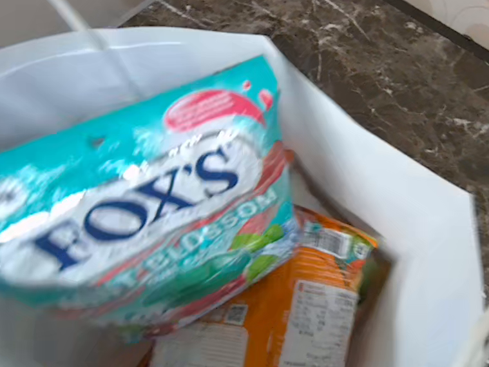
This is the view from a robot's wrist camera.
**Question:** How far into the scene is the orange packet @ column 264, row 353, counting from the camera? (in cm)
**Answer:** The orange packet @ column 264, row 353 sits about 19.7 cm away.

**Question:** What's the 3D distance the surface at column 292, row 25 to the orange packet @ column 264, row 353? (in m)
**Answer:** Roughly 0.478 m in a straight line.

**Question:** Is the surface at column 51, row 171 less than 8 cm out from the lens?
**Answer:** Nope

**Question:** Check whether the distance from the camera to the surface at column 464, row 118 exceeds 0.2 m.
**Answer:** Yep

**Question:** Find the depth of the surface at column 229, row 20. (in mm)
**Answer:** 620 mm, roughly.

